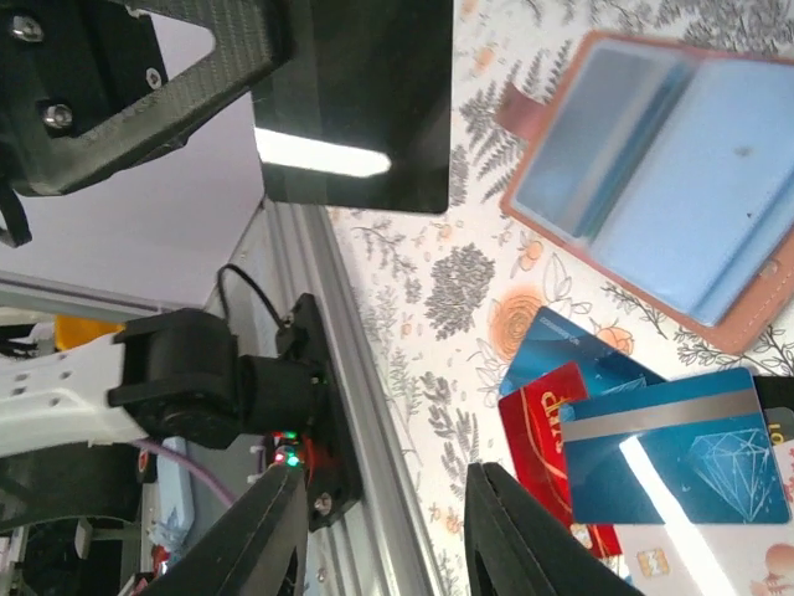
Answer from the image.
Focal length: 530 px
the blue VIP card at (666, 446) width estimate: 5.3 cm
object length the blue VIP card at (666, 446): 8.3 cm
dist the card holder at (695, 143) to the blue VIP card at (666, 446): 12.4 cm
